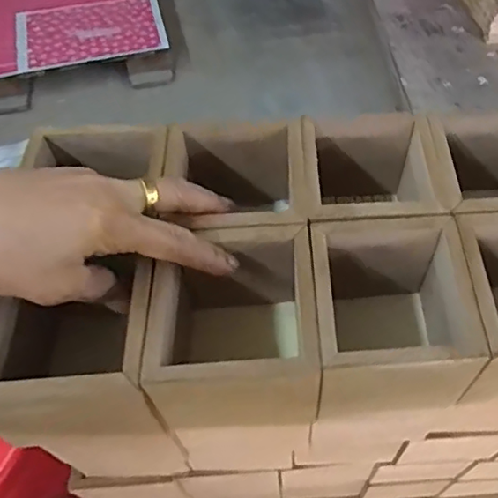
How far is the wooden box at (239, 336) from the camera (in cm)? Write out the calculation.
Endpoints: (234, 227), (233, 471)
Actual span ≈ 14.8 cm
Span in pixels = √((234 - 233)² + (471 - 227)²) = 244 px
Focal length ≈ 560 px
Distance = focal length · actual span / span in pixels = 560 · 14.8 / 244 = 34.0 cm
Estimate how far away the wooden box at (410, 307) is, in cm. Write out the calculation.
Endpoints: (399, 218), (399, 421)
Actual span ≈ 12.5 cm
Span in pixels = 421 - 218 = 203 px
Distance = focal length · actual span / span in pixels = 560 · 12.5 / 203 = 34.5 cm
